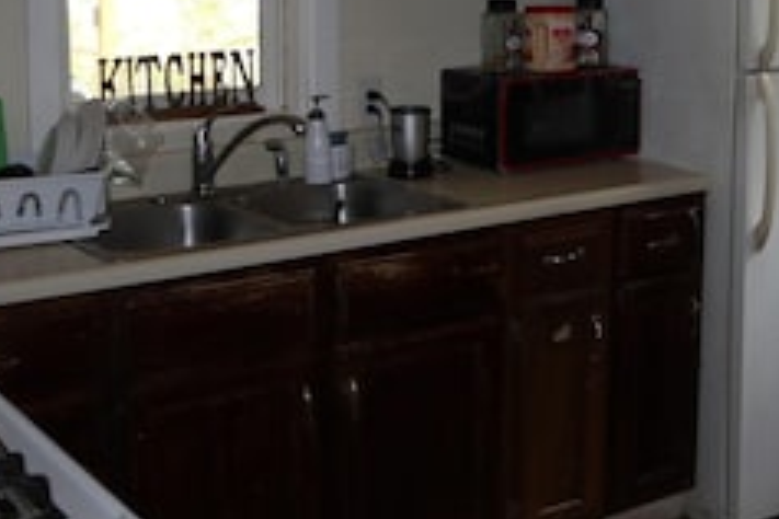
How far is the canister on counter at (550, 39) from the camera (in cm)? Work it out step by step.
Edge pixels: (551, 5), (551, 72)
Physical size ~ 17.5 cm
Size in pixels = 72 - 5 = 67 px
Focal length ~ 1450 px
Depth = focal length * physical size / size in pixels = 1450 * 17.5 / 67 = 378.7 cm
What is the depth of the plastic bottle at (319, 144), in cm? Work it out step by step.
Edge pixels: (317, 93), (317, 184)
Physical size ~ 22.4 cm
Size in pixels = 184 - 93 = 91 px
Depth = focal length * physical size / size in pixels = 1450 * 22.4 / 91 = 356.9 cm
